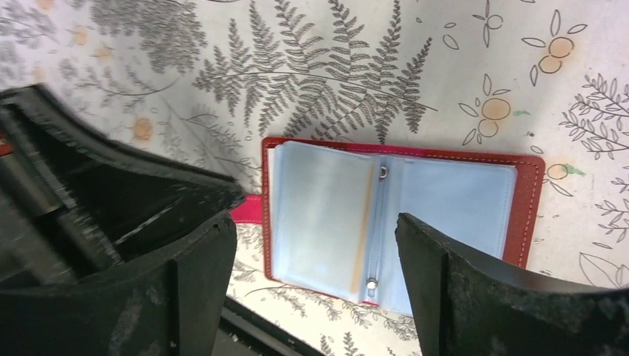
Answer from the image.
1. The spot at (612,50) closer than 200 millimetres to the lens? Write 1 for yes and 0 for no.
1
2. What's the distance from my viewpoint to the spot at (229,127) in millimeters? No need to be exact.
222
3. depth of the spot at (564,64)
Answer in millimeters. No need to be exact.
147
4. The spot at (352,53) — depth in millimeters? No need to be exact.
181
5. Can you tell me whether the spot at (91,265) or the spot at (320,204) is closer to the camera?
spot at (91,265)
